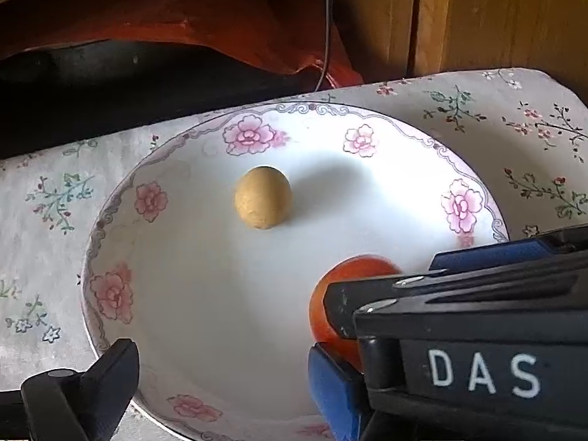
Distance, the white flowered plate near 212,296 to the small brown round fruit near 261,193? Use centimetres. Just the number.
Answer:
5.1
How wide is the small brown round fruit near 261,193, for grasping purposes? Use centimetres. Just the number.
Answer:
2.7
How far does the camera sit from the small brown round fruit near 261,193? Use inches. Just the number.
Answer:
8.5
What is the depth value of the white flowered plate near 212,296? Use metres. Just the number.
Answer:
0.211
